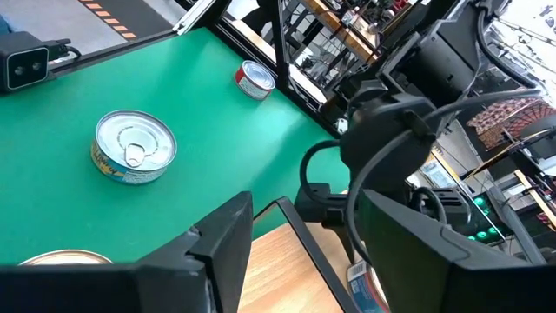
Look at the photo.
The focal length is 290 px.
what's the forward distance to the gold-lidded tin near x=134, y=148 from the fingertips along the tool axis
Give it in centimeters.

Approximately 20.5 centimetres.

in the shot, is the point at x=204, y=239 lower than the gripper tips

Yes.

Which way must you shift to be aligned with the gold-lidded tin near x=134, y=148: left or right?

Left.

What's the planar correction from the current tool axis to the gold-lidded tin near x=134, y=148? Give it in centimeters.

17.0 centimetres to the left, then 4.6 centimetres down.

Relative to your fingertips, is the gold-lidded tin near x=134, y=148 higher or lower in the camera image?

Higher.

